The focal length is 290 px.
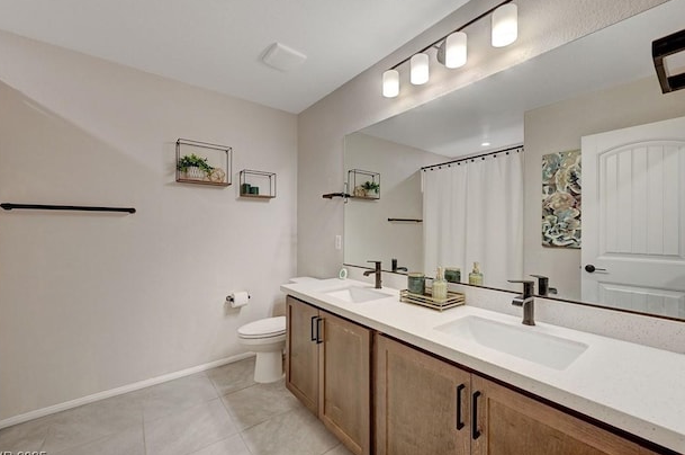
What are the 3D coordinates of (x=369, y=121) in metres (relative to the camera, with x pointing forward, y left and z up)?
(2.27, -0.21, 0.83)

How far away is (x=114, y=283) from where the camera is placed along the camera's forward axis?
2.20 metres

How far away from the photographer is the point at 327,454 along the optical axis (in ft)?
5.20

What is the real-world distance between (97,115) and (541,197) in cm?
294

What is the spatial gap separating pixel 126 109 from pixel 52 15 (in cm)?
63

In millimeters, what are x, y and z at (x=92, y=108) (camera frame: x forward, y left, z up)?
(2126, 1824, 866)

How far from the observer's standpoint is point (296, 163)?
3.17m

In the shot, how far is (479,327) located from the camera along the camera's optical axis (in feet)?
4.49

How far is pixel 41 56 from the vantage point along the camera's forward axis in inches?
77.2

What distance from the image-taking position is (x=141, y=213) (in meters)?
2.31

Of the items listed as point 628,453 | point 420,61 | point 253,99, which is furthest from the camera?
point 253,99

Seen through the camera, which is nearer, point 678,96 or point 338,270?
point 678,96

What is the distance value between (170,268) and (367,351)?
190 cm

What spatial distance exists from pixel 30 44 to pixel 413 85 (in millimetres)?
2547

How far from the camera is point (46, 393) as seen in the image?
195cm

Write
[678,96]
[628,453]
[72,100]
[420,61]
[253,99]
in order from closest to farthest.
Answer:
[628,453] < [678,96] < [420,61] < [72,100] < [253,99]

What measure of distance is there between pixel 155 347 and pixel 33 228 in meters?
1.19

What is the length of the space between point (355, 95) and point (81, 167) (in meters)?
2.12

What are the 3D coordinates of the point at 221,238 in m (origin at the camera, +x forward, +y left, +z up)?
(2.69, 1.13, -0.10)

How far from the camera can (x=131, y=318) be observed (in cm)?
226

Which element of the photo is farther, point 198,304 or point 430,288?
point 198,304

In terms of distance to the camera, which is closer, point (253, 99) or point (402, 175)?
point (402, 175)

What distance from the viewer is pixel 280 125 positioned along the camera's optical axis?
120 inches
